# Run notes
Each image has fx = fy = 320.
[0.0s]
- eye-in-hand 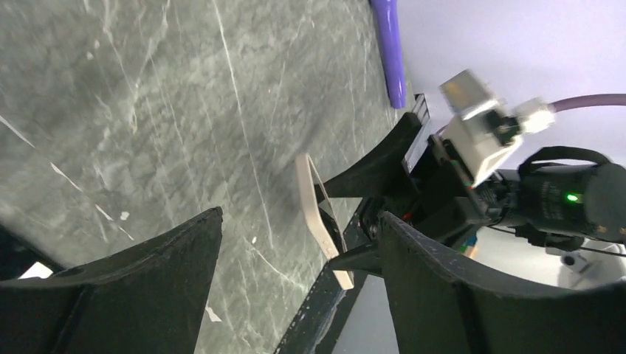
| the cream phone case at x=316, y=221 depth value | 23.2cm |
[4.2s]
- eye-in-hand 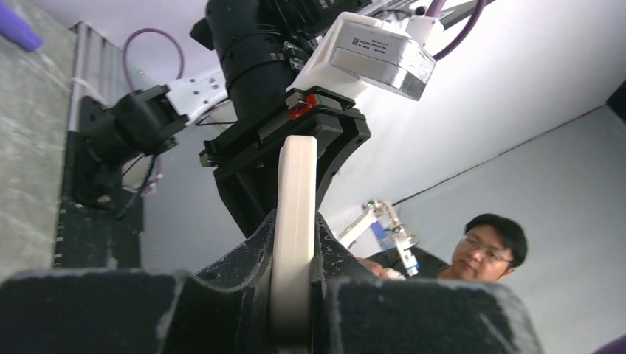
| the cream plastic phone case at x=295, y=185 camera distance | 10.3cm |
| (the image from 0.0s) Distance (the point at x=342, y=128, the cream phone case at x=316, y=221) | 28.7cm |
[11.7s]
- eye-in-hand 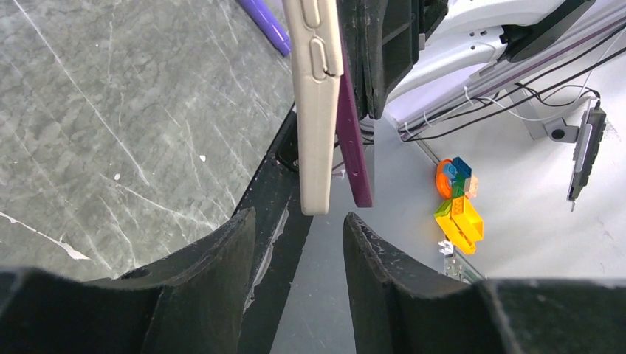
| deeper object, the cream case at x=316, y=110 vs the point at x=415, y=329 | the cream case at x=316, y=110 |
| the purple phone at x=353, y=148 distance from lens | 11.0cm |
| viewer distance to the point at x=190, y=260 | 8.6cm |
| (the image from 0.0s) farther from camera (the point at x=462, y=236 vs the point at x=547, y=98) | the point at x=547, y=98 |
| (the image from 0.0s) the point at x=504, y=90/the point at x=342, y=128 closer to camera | the point at x=342, y=128 |
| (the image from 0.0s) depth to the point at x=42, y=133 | 21.0cm |
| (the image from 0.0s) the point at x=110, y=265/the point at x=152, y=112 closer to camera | the point at x=110, y=265 |
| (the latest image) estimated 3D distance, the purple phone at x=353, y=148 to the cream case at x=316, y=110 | 2.4cm |
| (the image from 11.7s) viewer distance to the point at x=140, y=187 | 35.5cm |
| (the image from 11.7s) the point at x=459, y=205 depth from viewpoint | 78.9cm |
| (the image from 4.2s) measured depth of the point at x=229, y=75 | 22.3cm |
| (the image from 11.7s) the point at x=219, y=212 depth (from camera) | 41.0cm |
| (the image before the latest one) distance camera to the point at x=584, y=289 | 216.4cm |
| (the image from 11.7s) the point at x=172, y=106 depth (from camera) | 42.0cm |
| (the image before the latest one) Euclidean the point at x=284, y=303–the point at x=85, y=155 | 52.1cm |
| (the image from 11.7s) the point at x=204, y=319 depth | 7.9cm |
